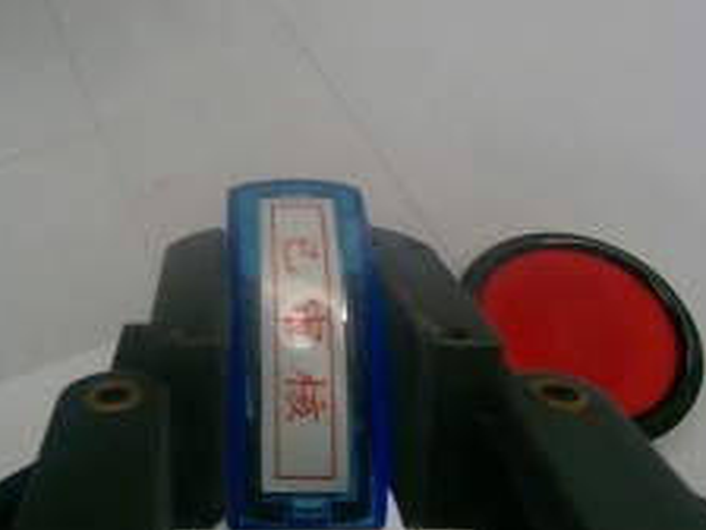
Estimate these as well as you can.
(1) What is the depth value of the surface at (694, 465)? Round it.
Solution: It's about 21cm away.
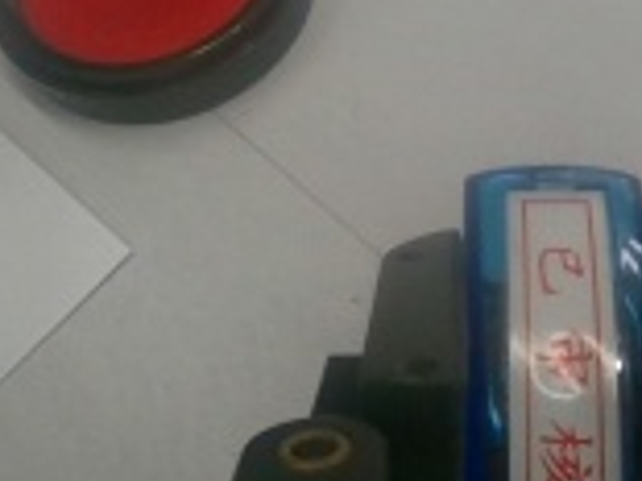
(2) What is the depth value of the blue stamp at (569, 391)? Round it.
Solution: It's about 8cm away.
